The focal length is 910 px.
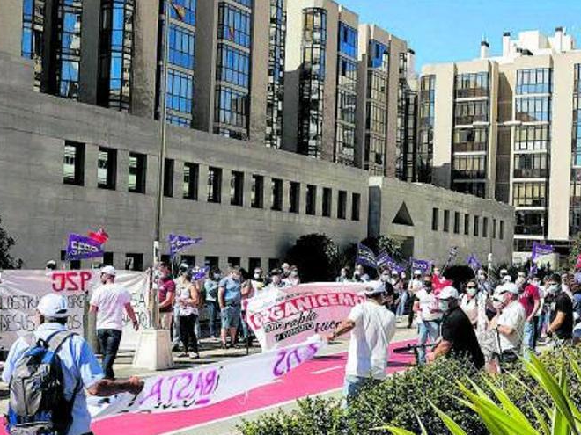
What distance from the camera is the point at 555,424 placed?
3511 millimetres

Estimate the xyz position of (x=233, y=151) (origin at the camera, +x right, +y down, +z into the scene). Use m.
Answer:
(-2.88, -3.35, 46.28)

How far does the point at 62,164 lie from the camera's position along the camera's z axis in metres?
34.2

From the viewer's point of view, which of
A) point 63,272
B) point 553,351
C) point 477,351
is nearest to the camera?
point 477,351

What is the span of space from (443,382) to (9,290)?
11253 millimetres

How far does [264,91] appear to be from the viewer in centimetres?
6207

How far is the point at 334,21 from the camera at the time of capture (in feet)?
240

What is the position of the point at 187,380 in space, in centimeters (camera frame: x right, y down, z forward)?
(-107, 169, 941)

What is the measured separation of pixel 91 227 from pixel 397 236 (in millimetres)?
31956

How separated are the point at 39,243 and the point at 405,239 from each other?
1468 inches

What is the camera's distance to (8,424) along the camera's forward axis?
5985 mm

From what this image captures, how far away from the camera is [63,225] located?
34.0 m

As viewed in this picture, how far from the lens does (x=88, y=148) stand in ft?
118

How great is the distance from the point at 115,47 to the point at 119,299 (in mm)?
38327

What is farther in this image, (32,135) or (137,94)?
(137,94)

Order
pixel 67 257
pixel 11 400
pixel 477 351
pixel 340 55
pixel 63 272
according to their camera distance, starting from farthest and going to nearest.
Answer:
1. pixel 340 55
2. pixel 67 257
3. pixel 63 272
4. pixel 477 351
5. pixel 11 400

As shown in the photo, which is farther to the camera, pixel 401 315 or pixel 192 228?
pixel 192 228

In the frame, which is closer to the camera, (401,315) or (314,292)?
(314,292)

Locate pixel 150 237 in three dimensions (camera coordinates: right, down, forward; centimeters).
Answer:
(-612, 89, 3995)

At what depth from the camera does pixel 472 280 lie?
20169 millimetres

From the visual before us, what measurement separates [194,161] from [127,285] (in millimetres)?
23946

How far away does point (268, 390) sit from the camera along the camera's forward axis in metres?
15.0

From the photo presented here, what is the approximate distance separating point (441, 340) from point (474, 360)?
432mm
